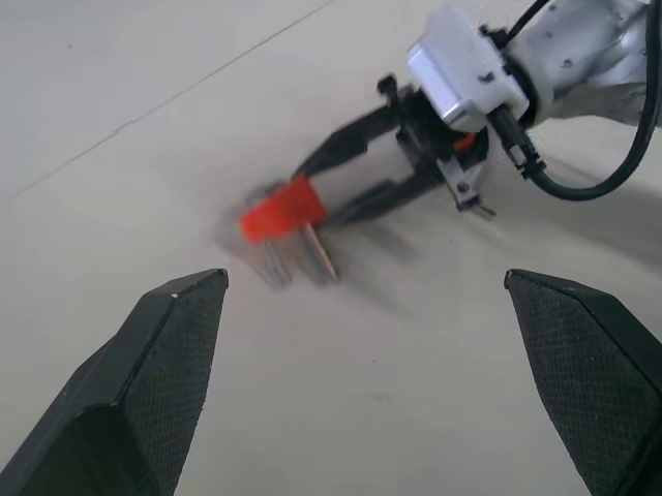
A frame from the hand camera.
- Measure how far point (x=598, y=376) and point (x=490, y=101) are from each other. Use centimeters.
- Somewhere around 13.9 cm.
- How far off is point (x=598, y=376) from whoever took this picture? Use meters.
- Looks like 0.069 m.
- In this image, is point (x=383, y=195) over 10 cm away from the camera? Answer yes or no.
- yes
